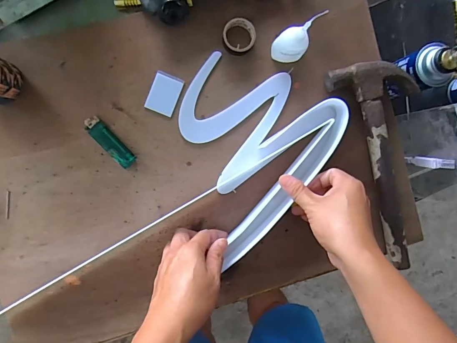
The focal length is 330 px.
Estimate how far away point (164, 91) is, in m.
0.46
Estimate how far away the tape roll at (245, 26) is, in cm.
45.6
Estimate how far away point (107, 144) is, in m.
0.45
